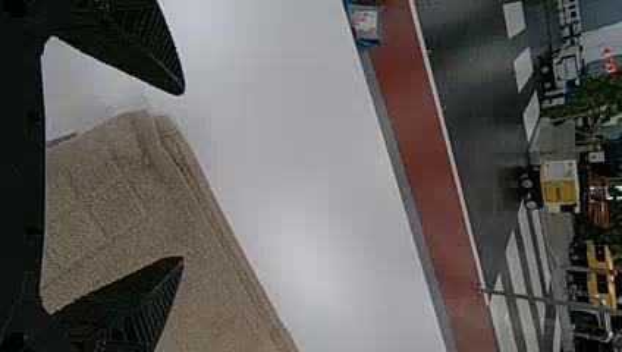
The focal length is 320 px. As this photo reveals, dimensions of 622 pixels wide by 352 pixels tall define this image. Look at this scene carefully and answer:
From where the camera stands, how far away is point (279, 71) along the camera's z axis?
34.2cm

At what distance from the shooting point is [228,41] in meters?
0.300

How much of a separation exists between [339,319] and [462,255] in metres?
2.898

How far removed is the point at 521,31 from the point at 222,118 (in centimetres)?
772.5

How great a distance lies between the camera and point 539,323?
5.042m

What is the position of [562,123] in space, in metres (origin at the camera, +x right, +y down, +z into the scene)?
(6.061, -1.224, 7.579)

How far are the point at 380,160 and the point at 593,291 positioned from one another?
8298 mm

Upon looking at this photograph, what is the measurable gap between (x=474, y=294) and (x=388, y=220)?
3.132 metres

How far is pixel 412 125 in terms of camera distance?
2.380 meters

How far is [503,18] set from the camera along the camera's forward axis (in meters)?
5.128

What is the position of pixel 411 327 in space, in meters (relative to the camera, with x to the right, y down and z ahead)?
(0.157, 0.240, 0.494)

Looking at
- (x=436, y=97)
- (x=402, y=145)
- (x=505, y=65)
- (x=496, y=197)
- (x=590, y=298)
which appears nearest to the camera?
(x=402, y=145)

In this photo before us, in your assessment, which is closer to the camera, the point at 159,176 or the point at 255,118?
the point at 159,176

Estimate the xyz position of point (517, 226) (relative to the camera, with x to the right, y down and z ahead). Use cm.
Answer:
(290.9, 73.5, 445.1)

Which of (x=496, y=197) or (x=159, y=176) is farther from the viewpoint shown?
(x=496, y=197)

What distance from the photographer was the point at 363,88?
447 millimetres

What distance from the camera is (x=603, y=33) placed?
1033.5cm

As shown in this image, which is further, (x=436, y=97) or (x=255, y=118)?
(x=436, y=97)

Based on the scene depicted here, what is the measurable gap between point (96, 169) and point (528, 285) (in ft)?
18.928

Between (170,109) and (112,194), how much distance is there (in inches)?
3.24

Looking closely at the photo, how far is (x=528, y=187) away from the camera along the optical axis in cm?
487.8

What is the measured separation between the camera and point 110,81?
0.749 ft

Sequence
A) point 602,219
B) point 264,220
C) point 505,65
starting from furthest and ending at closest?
point 602,219 > point 505,65 > point 264,220
